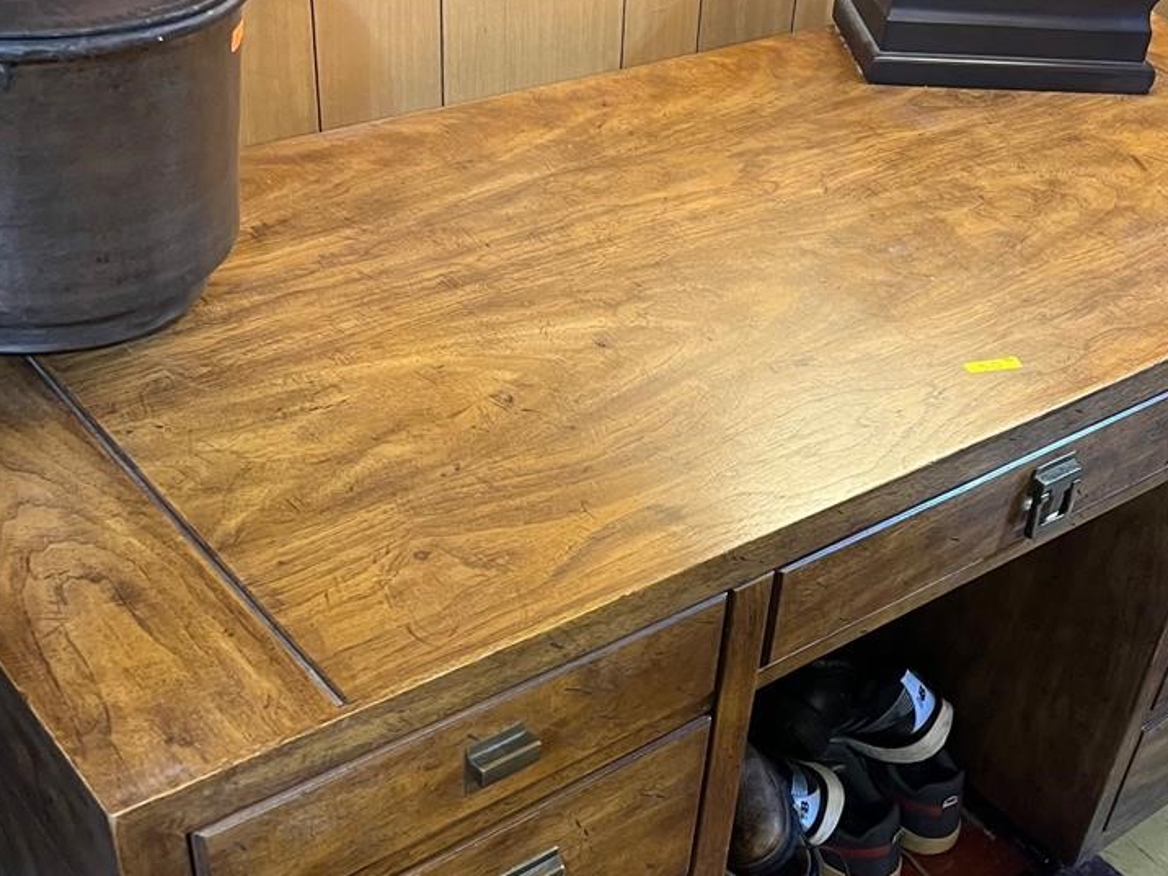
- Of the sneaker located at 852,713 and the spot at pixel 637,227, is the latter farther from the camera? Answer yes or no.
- No.
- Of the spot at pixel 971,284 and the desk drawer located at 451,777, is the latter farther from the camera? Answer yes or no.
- No.
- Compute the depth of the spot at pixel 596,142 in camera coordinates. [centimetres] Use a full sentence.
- Seen from the camera, the spot at pixel 596,142 lies at a depth of 172.6 centimetres.
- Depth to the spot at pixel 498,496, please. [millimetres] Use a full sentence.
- The camera sees the spot at pixel 498,496 at a depth of 1369 millimetres.
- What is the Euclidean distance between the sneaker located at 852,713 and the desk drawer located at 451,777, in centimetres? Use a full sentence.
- The Euclidean distance from the sneaker located at 852,713 to the desk drawer located at 451,777 measures 78.2 centimetres.
